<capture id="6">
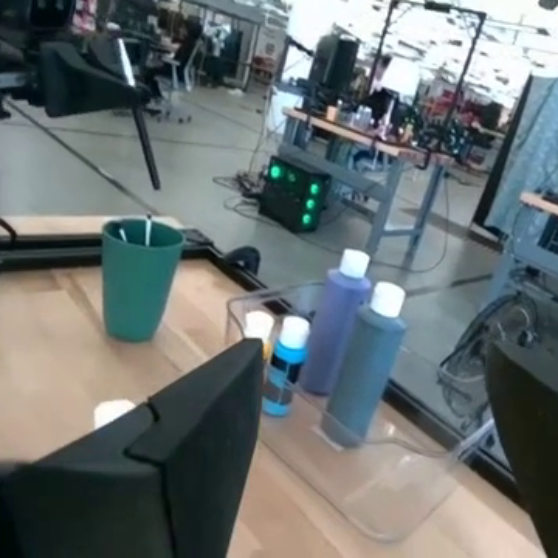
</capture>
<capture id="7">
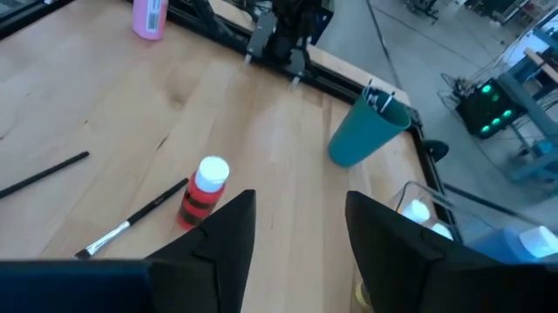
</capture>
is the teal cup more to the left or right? right
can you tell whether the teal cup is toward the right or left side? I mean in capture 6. left
